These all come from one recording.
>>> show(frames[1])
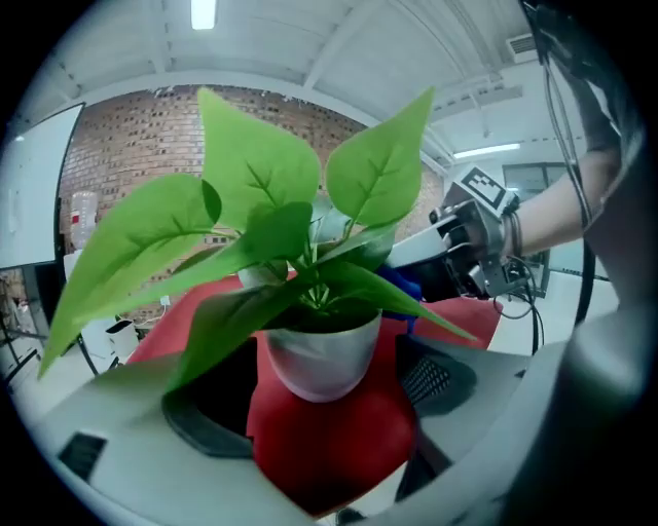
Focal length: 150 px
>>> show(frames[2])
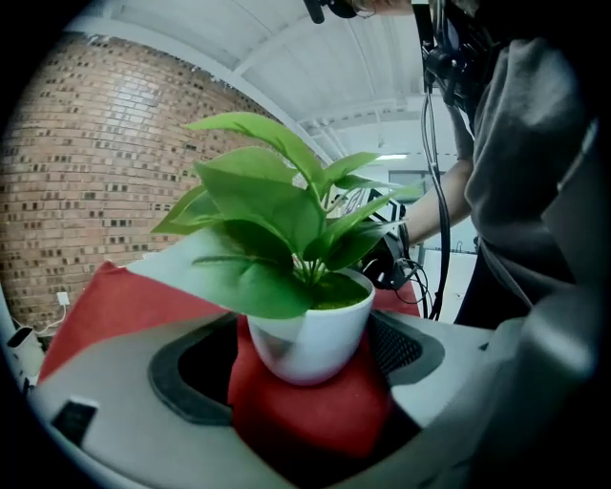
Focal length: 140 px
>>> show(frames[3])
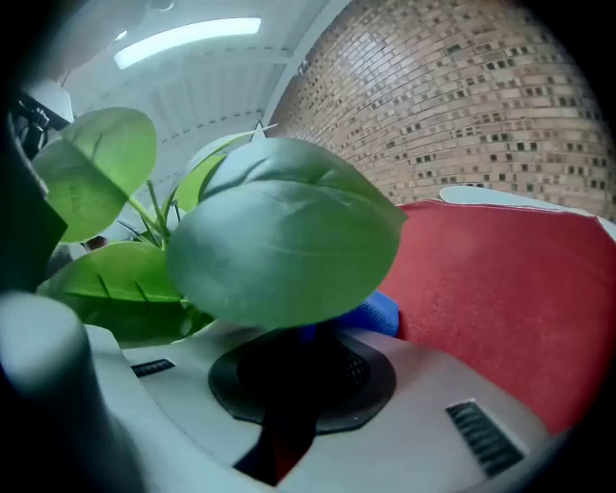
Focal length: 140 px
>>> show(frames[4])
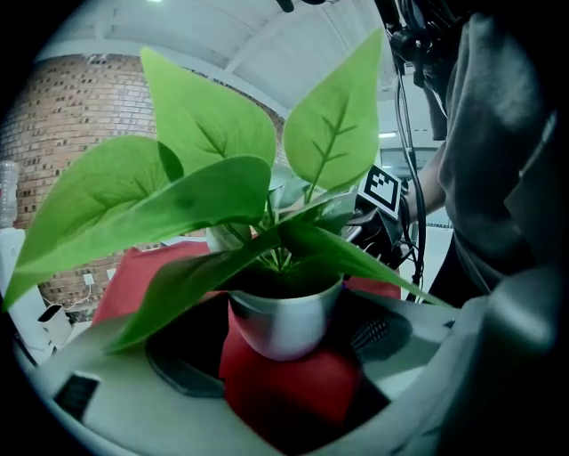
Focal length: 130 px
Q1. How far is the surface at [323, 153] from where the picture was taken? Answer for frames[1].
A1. 1.86 m

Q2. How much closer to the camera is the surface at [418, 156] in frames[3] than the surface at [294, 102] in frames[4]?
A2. 1.44 m

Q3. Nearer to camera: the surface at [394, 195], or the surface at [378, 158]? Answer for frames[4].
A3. the surface at [394, 195]

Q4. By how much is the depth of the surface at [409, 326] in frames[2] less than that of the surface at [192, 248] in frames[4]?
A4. 0.33 m

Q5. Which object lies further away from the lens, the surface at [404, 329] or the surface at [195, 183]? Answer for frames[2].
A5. the surface at [195, 183]

